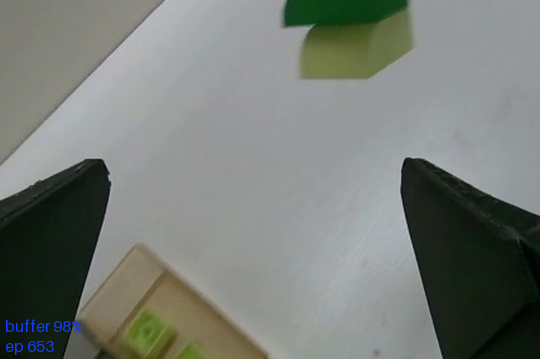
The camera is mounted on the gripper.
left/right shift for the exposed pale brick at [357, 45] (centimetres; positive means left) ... -4
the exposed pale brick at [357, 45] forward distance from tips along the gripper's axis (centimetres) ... 6
